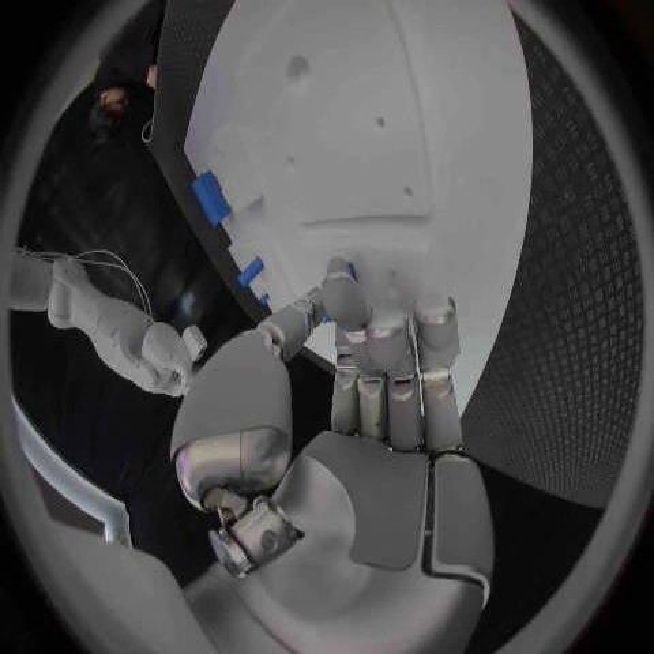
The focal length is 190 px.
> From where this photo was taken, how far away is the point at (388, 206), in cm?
about 9.4 cm
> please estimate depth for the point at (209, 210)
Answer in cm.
about 20.5 cm
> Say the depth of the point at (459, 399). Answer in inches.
about 6.5 in
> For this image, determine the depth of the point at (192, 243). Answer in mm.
about 543 mm
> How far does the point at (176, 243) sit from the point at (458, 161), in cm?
about 76.3 cm
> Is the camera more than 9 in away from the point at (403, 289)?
no
